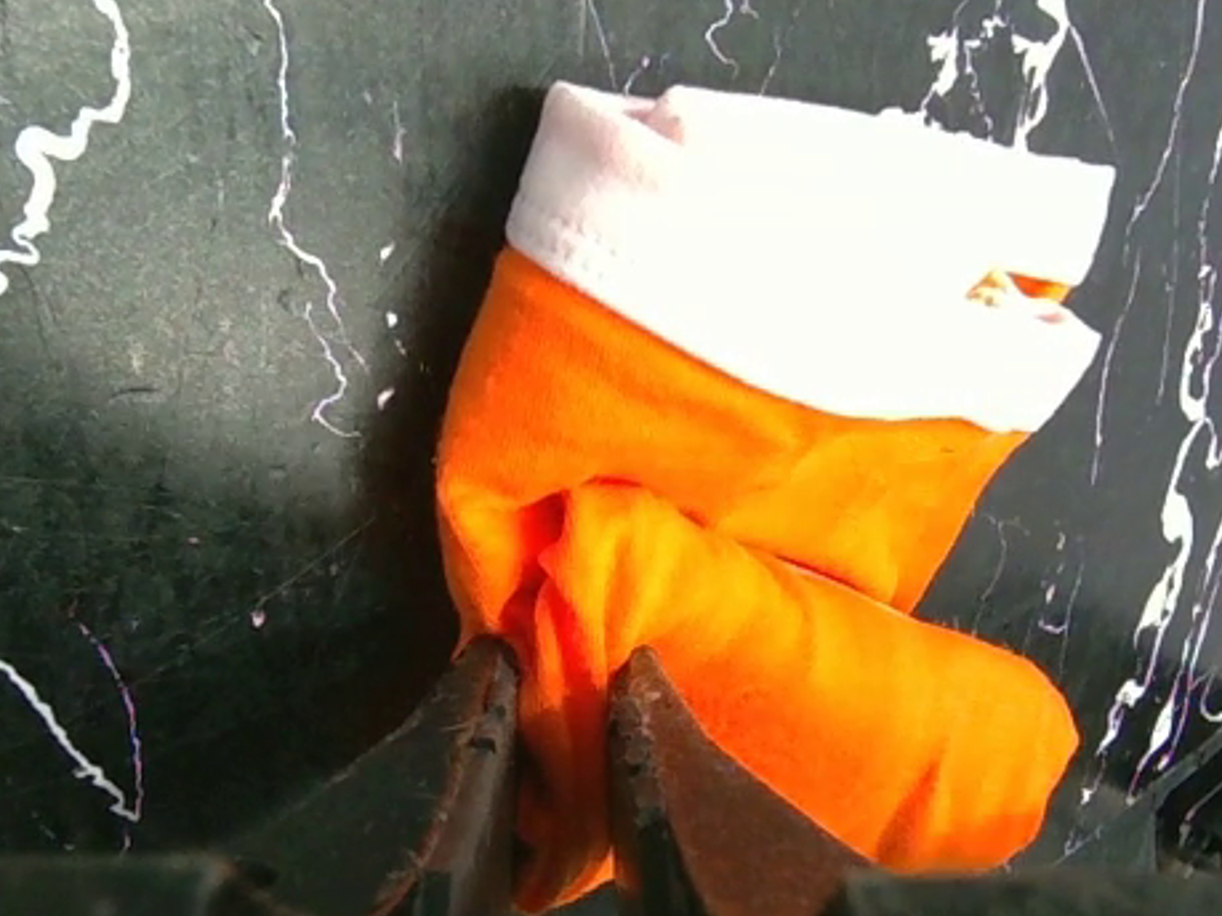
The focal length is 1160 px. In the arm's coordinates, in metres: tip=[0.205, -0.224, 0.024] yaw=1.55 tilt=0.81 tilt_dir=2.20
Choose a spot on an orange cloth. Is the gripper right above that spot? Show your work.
Orange cloth: at (696, 517)
Spot straight below the gripper: (497, 625)
Error right in the image ≈ 0.016 m
Error up in the image ≈ 0.020 m
Image right, in the arm's axes = (cos(yaw), sin(yaw)) = (cos(1.55), sin(1.55)) = (0.021, 1.000)
Image up, in the arm's axes = (-sin(yaw), cos(yaw)) = (-1.000, 0.021)
Move = error right × image right + error up × image up = 0.016 × (0.021, 1.000) + 0.020 × (-1.000, 0.021) = (-0.020, 0.016) m
Goal = tip + move = (0.205, -0.224) + (-0.020, 0.016) = (0.185, -0.208) m
Distance to move = √((-0.020)² + 0.016²) = 0.026 m
Lined up (within 0.02 m)? 0.026 ≥ 0.02, so no
